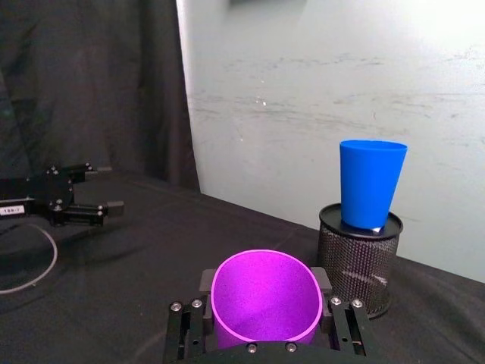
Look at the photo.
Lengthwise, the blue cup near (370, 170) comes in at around 9.4 cm.
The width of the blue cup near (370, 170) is 4.9 cm.
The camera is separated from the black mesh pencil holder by 29.1 cm.
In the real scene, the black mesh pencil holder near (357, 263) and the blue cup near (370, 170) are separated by 9.3 cm, point to point.
